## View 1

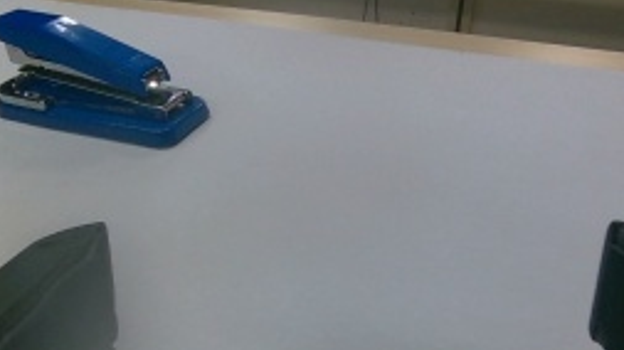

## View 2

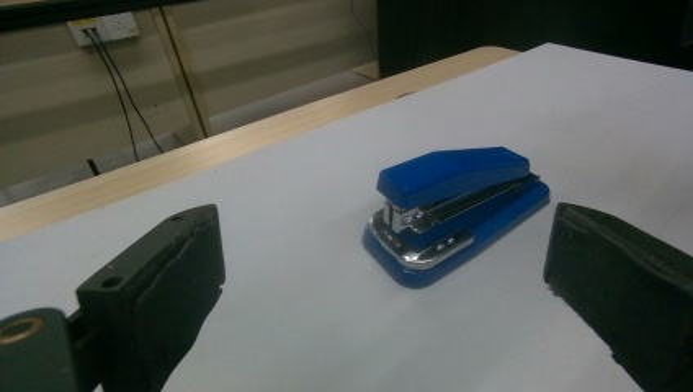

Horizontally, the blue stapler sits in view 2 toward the right.
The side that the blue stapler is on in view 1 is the left.
